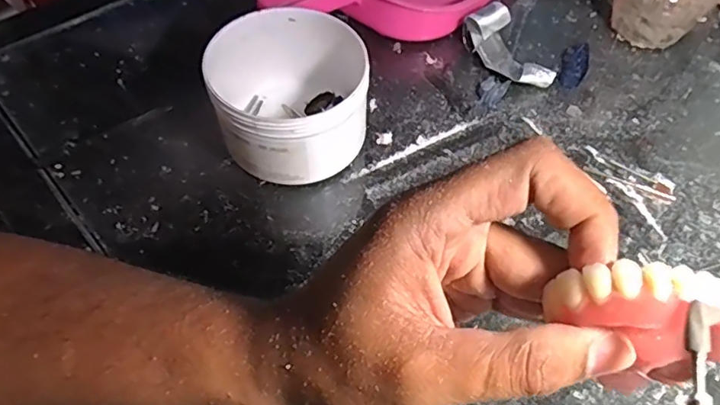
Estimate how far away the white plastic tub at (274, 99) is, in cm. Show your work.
Edges: (286, 6), (285, 185)
Actual span ~ 10.8 cm
Apparent span = sqrt((286 - 285)**2 + (185 - 6)**2) = 179 px
Focal length ~ 550 px
Depth = focal length * actual span / apparent span = 550 * 10.8 / 179 = 33.2 cm
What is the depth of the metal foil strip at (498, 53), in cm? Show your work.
Edges: (485, 6), (546, 88)
Actual span ~ 7.3 cm
Apparent span = sqrt((546 - 485)**2 + (88 - 6)**2) = 102 px
Depth = focal length * actual span / apparent span = 550 * 7.3 / 102 = 39.4 cm
